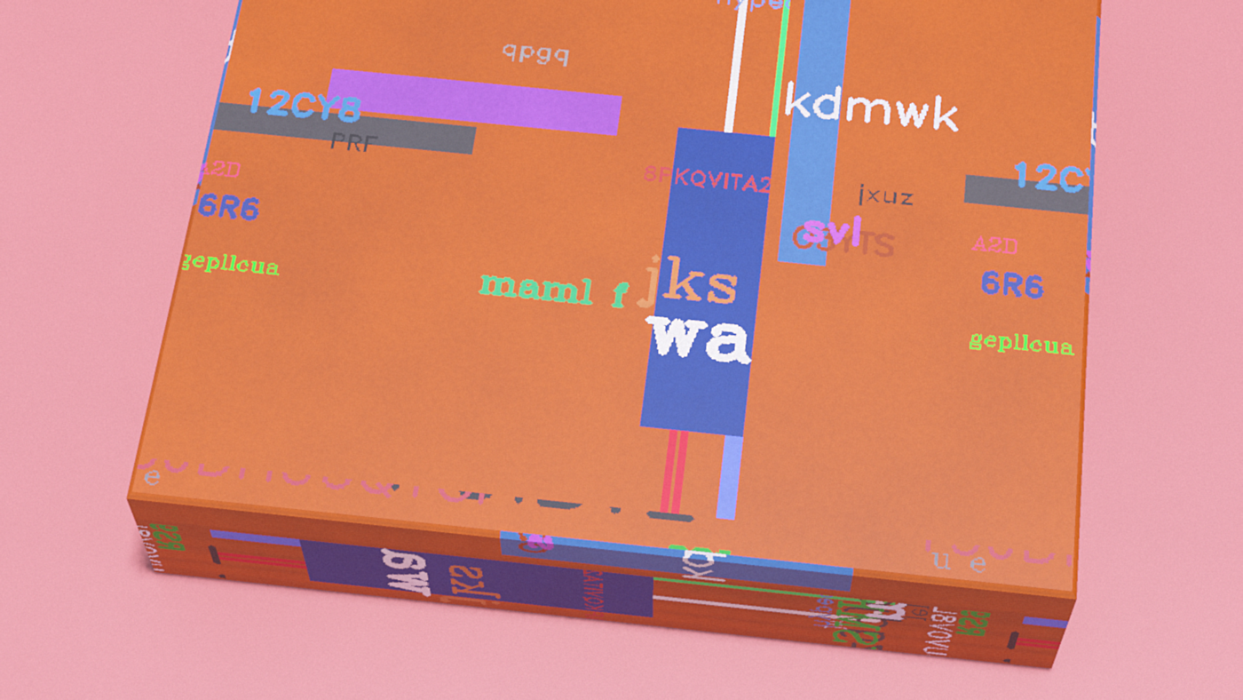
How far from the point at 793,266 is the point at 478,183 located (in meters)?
0.05

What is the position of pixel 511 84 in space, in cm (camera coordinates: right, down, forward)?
(-1.7, -4.1, 41.9)

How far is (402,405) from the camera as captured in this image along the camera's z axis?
1.289 feet

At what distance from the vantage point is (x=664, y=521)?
0.38m

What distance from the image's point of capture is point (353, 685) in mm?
402

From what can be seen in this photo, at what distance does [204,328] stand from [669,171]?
0.07 m

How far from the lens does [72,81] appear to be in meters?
0.45

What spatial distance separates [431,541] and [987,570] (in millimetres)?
79

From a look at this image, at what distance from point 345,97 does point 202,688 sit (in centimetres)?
9.3

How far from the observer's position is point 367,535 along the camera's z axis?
0.39 meters

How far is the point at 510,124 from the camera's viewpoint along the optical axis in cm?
41.6

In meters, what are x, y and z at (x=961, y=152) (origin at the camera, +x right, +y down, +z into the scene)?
(0.052, -0.030, 0.413)

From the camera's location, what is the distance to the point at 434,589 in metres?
0.40

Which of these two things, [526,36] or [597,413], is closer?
[597,413]

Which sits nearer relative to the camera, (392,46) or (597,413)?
(597,413)

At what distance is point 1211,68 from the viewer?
45.3 centimetres

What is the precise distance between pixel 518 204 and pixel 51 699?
0.331ft

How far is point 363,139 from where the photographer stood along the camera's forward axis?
1.360 feet

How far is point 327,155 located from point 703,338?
0.07 meters

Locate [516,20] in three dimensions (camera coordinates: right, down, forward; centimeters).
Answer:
(-1.6, -5.2, 42.5)
